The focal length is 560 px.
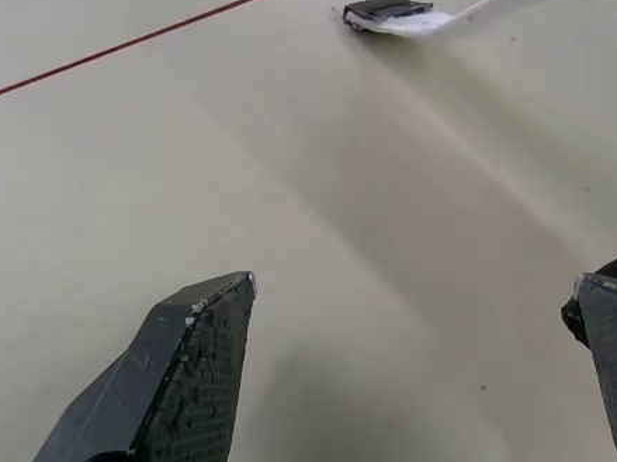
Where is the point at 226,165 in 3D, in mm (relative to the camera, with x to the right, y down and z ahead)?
(-21, -17, 150)

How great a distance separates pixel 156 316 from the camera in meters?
0.08

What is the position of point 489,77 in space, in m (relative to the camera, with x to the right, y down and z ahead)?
(0.063, -0.054, 0.189)

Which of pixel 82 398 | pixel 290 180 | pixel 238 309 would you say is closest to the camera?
pixel 82 398

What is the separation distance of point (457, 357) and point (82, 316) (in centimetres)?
8.3

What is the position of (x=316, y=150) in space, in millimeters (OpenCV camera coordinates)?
(3, -23, 158)

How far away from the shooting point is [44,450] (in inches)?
2.46

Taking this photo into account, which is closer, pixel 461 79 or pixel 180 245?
pixel 180 245

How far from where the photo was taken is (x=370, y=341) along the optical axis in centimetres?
12.6

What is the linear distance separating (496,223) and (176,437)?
114 mm

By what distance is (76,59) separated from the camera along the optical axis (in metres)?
0.16

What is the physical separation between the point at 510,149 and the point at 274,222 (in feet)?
0.27

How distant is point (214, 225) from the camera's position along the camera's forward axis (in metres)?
0.14

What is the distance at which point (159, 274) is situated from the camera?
0.414ft

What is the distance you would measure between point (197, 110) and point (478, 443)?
0.11 metres

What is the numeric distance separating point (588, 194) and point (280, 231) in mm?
99

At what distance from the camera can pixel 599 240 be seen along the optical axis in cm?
15.6

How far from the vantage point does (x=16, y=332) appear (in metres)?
0.11

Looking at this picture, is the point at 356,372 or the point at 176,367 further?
the point at 356,372

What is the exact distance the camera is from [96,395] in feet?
0.22

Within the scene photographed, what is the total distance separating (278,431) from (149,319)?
4.3 cm

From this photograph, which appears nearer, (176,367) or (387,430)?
(176,367)

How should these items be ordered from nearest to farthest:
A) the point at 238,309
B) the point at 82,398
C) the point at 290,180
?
the point at 82,398, the point at 238,309, the point at 290,180
